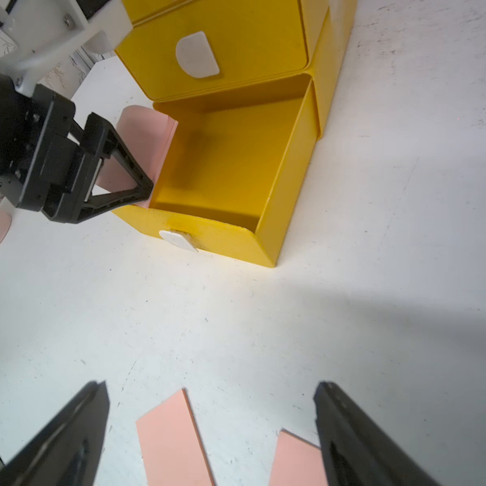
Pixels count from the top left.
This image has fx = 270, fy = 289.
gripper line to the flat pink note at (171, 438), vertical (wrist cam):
14.0 centimeters down.
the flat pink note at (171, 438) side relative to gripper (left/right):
Left.
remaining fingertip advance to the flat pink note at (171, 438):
6.6 centimeters.
